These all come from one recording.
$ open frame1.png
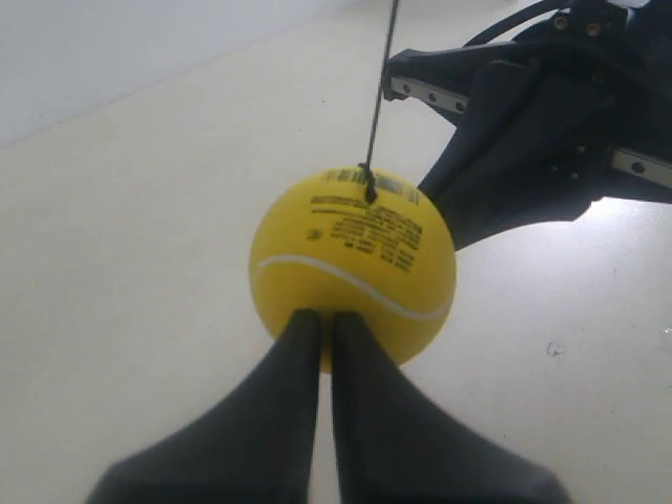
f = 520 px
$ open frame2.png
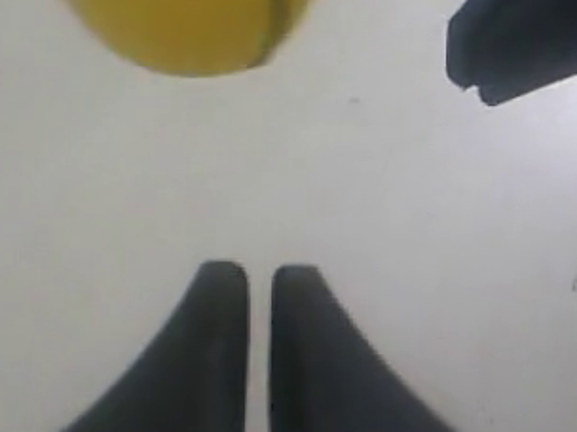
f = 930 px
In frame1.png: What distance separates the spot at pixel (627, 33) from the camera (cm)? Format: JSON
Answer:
{"answer_cm": 18.6}
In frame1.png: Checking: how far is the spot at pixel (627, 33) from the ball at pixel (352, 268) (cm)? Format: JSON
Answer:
{"answer_cm": 13.9}
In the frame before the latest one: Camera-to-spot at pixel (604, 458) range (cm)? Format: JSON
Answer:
{"answer_cm": 27.5}
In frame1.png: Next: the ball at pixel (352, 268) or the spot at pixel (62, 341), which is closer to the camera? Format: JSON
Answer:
{"answer": "ball at pixel (352, 268)"}
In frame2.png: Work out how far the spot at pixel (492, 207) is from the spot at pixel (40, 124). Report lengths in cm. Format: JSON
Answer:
{"answer_cm": 19.3}
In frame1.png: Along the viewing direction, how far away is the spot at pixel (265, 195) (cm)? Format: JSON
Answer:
{"answer_cm": 45.3}
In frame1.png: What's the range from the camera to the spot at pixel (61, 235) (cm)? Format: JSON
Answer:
{"answer_cm": 39.8}
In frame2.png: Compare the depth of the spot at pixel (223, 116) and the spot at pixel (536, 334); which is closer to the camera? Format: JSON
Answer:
{"answer": "spot at pixel (536, 334)"}
